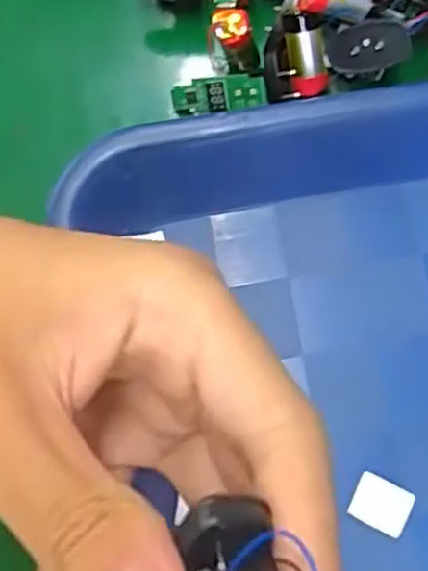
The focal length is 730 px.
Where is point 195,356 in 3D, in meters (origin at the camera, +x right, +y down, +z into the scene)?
(-0.003, 0.014, 0.156)

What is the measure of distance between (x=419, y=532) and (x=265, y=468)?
0.475ft

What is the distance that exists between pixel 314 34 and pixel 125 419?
184 mm

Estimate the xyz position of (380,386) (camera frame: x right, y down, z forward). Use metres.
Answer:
(0.062, 0.037, 0.278)

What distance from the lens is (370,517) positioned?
0.883ft

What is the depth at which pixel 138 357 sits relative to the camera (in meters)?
0.166

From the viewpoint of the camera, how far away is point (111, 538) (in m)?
0.140

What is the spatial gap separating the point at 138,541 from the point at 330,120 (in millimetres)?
186

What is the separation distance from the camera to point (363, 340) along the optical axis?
0.924ft

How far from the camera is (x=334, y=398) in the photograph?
10.98 inches

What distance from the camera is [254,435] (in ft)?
0.487

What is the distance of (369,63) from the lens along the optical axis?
275 millimetres

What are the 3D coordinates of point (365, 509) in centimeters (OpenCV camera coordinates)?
(5.4, 7.7, 27.0)

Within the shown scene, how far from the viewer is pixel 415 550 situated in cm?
26.5

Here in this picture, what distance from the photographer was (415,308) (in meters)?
0.283
